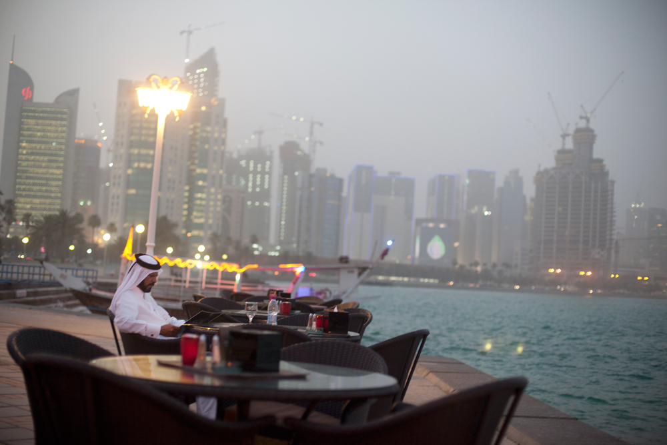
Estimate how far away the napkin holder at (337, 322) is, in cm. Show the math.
Edges: (338, 311), (338, 333)
Actual size ≈ 16.1 cm
Apparent size = 333 − 311 = 22 px
Focal length ≈ 520 px
Depth = focal length × actual size / apparent size = 520 × 16.1 / 22 = 380.5 cm
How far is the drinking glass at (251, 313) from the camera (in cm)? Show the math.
Edges: (251, 302), (250, 323)
Actual size ≈ 16.7 cm
Apparent size = √((251 − 250)² + (323 − 302)²) = 21 px
Depth = focal length × actual size / apparent size = 520 × 16.7 / 21 = 413.5 cm
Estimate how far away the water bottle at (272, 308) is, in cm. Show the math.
Edges: (274, 295), (272, 324)
Actual size ≈ 24.6 cm
Apparent size = √((274 − 272)² + (324 − 295)²) = 29 px
Depth = focal length × actual size / apparent size = 520 × 24.6 / 29 = 441.1 cm
